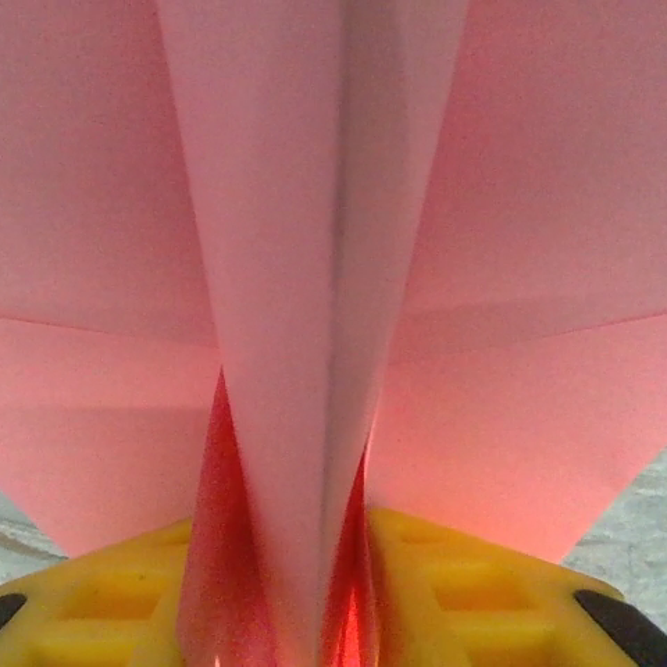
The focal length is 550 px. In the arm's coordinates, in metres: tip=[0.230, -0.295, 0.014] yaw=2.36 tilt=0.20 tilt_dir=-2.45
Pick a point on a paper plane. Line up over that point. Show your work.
Paper plane: at (310, 346)
Spot straight below the gripper: (295, 539)
Offset right in the image ≈ 0.002 m
Offset up in the image ≈ 0.037 m
Image right, in the arm's axes = (cos(yaw), sin(yaw)) = (cos(2.36), sin(2.36)) = (-0.710, 0.704)
Image up, in the arm's axes = (-sin(yaw), cos(yaw)) = (-0.704, -0.710)
Move = offset right × image right + offset up × image up = 0.002 × (-0.710, 0.704) + 0.037 × (-0.704, -0.710) = (-0.027, -0.025) m
Goal = tip + move = (0.230, -0.295) + (-0.027, -0.025) = (0.203, -0.320) m
Distance to move = √((-0.027)² + (-0.025)²) = 0.037 m
Lined up to begin with (within 0.02 m)? 0.037 ≥ 0.02, so no
